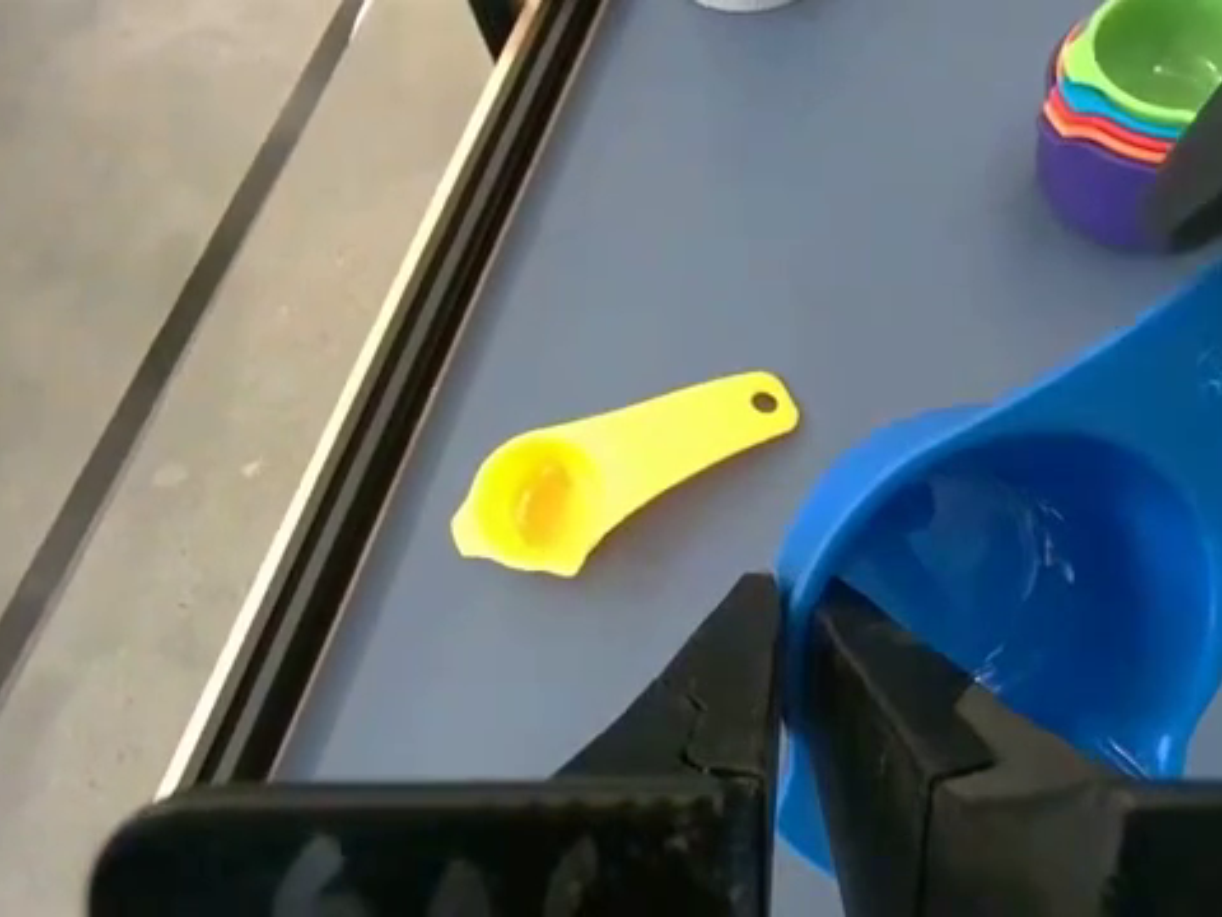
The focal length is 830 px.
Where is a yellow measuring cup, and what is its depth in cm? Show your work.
Location: (594, 480)
Edges: (468, 556), (743, 372)
Span in the image = sqrt((743 - 468)**2 + (556 - 372)**2) = 331 px
Real span ~ 12.5 cm
Depth = focal length * real span / span in the image = 830 * 12.5 / 331 = 31.3 cm
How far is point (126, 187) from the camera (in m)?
1.709
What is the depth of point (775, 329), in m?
0.334
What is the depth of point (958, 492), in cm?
12.6
